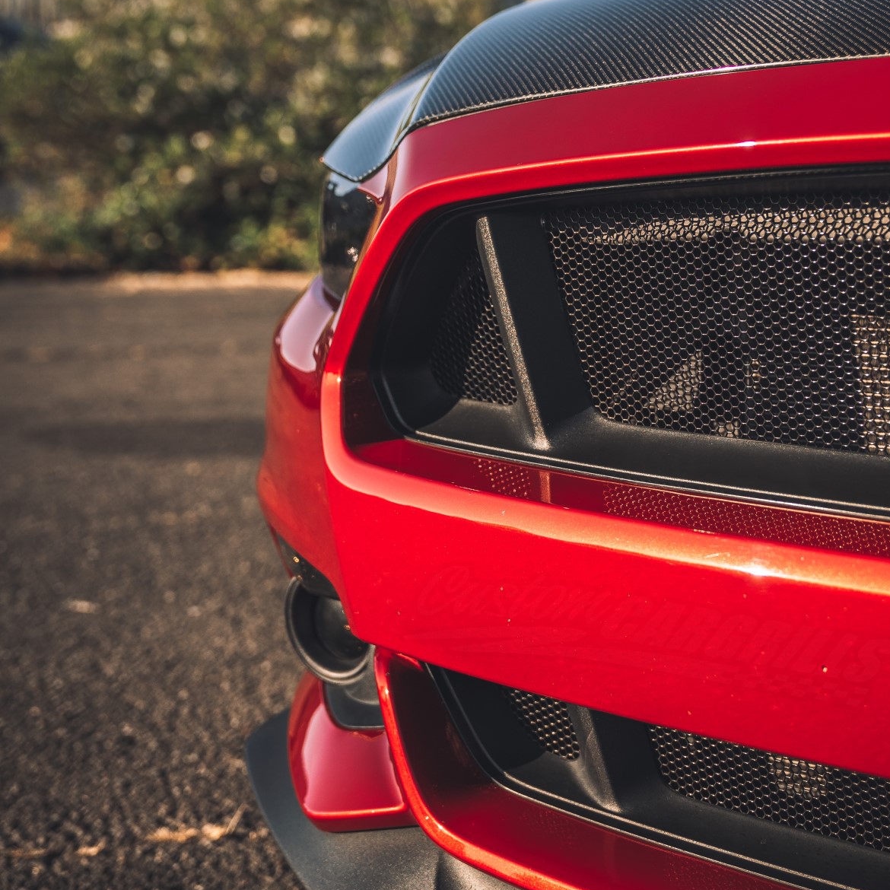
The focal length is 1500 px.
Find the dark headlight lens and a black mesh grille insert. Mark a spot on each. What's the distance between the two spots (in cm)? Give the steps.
Dark headlight lens: at (342, 230), depth ≈ 135.6 cm
Black mesh grille insert: at (472, 342), depth ≈ 125.5 cm
Offset in the image plane ≈ 16.4 cm
Depth offset = 135.6 - 125.5 = 10.1 cm
Straight-line distance = √(offset in the image plane² + depth offset²) = √(16.4² + 10.1²) = 19.3 cm
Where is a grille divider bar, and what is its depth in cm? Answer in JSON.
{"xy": [533, 322], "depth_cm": 118.2}
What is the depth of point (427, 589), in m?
1.168
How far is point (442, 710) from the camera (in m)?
1.254
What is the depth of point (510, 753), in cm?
126.2
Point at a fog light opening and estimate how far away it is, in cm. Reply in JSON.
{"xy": [324, 636], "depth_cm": 138.2}
